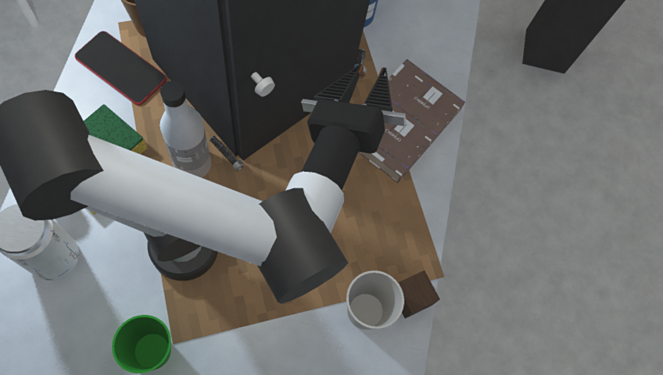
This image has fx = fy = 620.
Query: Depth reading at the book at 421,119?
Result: It's 104.1 centimeters away.
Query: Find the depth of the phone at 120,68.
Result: It's 104.6 centimeters away.
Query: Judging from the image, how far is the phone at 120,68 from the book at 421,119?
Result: 51.9 centimeters
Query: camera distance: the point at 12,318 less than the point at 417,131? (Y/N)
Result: Y
